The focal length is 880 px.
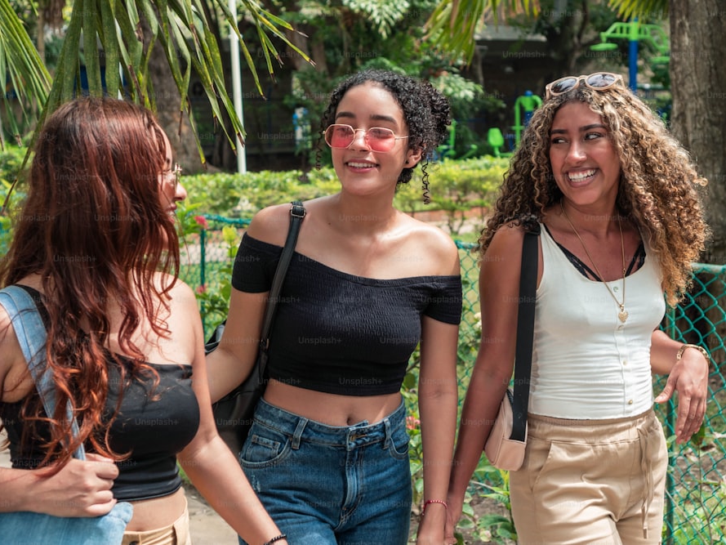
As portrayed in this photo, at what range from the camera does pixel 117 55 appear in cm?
263

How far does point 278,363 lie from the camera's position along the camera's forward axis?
2.19 meters

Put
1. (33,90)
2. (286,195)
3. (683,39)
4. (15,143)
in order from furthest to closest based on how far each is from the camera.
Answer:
1. (15,143)
2. (286,195)
3. (683,39)
4. (33,90)

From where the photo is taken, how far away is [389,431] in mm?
2184

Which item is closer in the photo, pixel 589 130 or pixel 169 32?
pixel 589 130

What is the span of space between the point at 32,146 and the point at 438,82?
54.1ft

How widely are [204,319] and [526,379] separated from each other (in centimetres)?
278

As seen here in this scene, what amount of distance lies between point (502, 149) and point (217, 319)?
759 inches

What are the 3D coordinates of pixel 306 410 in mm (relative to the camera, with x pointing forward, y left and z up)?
(2142, 137, -335)

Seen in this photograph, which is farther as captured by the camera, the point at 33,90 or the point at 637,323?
the point at 33,90

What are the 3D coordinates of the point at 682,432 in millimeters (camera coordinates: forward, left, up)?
(2291, -828, -415)

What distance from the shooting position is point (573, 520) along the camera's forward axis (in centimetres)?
216

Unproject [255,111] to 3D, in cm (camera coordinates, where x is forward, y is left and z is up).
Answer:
(2238, 274, 408)

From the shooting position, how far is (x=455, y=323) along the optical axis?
7.51 ft

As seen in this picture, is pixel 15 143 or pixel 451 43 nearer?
pixel 451 43

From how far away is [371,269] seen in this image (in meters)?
2.21

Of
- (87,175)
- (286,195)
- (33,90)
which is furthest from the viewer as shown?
(286,195)

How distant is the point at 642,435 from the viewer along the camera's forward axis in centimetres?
225

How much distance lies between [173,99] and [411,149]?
16887mm

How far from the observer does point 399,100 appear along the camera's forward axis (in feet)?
7.44

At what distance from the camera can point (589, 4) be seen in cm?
2245

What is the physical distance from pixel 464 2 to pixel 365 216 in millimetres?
3320

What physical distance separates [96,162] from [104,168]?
19mm
